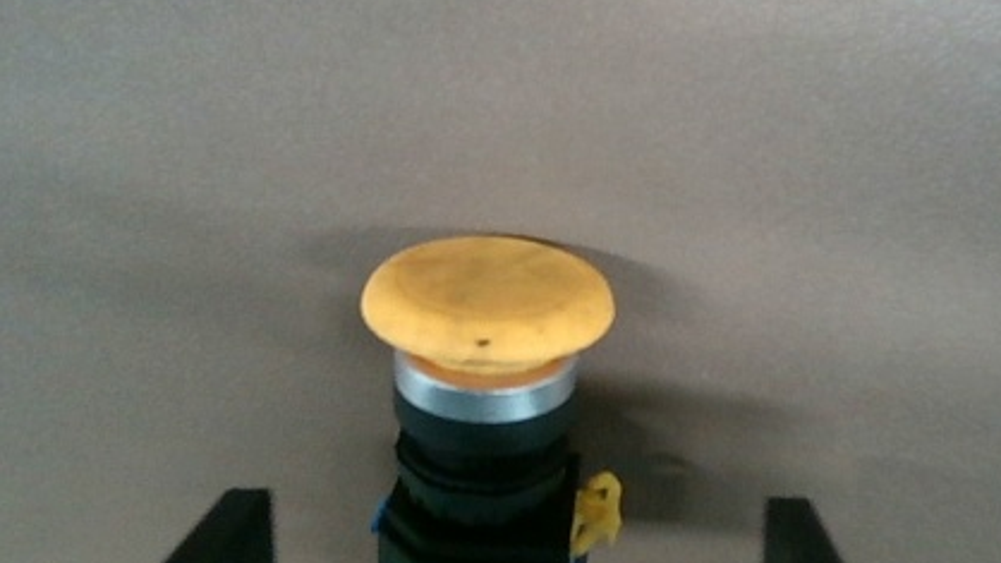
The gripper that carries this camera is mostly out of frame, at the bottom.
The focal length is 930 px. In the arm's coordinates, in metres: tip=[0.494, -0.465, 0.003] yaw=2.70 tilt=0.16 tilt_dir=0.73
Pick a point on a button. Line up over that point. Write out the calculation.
Button: pixel (484, 463)
Spot straight below the gripper: (519, 558)
Error right in the picture ≈ -0.003 m
Error up in the picture ≈ 0.026 m
Picture right, in the arm's axes = (cos(yaw), sin(yaw)) = (cos(2.70), sin(2.70)) = (-0.904, 0.427)
Picture up, in the arm's axes = (-sin(yaw), cos(yaw)) = (-0.427, -0.904)
Move = error right × picture right + error up × picture up = -0.003 × (-0.904, 0.427) + 0.026 × (-0.427, -0.904) = (-0.008, -0.025) m
Target = tip + move = (0.494, -0.465) + (-0.008, -0.025) = (0.486, -0.490) m
Distance to move = √((-0.008)² + (-0.025)²) = 0.026 m
Lined up before moving (within 0.02 m)? 0.026 ≥ 0.02, so no
